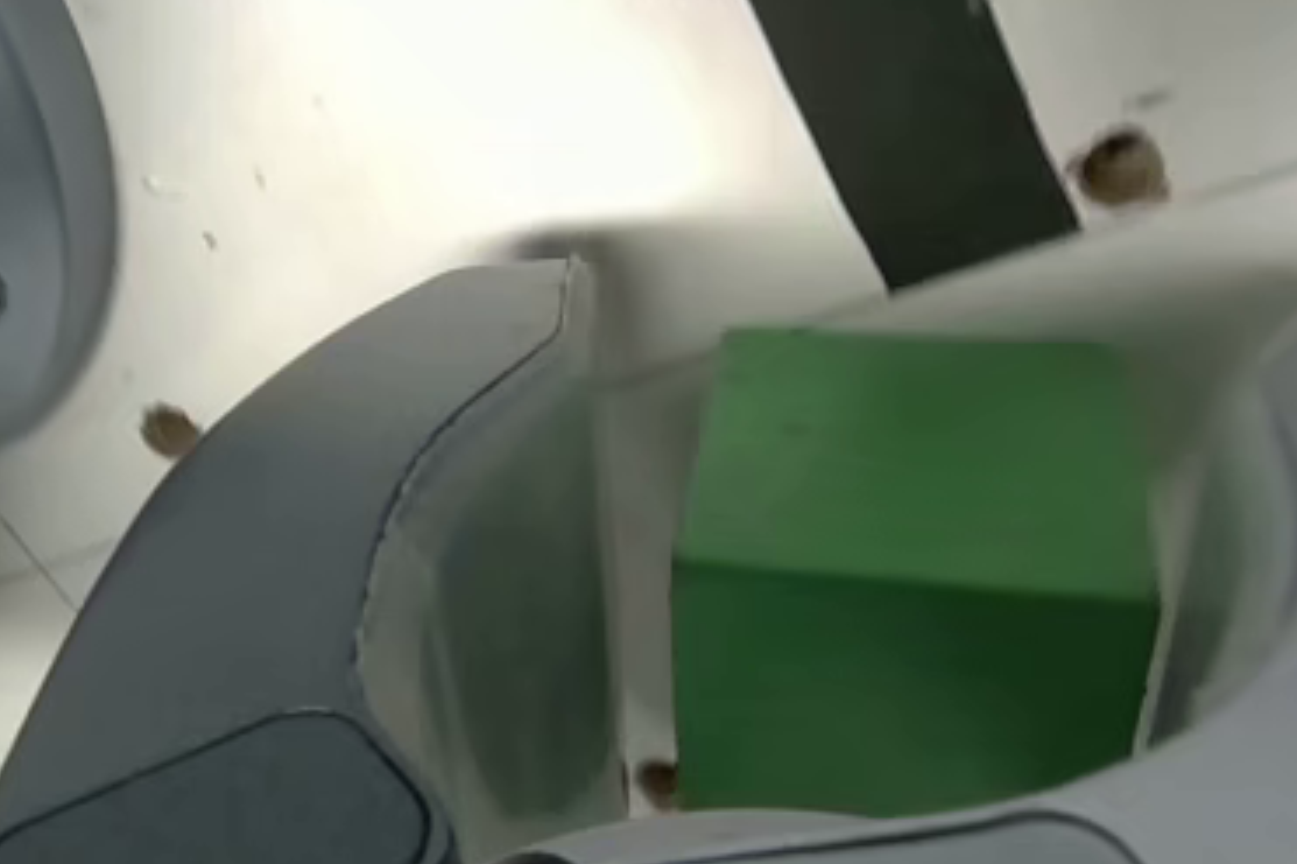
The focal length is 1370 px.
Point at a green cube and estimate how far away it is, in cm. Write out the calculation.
Position in the image: (917, 610)
Edges: (676, 573), (1155, 573)
Size in pixels = 1155 − 676 = 479 px
Real size ≈ 4.0 cm
Distance from the camera = focal length × real size ÷ size in pixels = 1370 × 4.0 ÷ 479 = 11.4 cm
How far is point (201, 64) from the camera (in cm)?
14.4
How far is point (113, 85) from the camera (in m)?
0.148
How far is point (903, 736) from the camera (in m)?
0.121
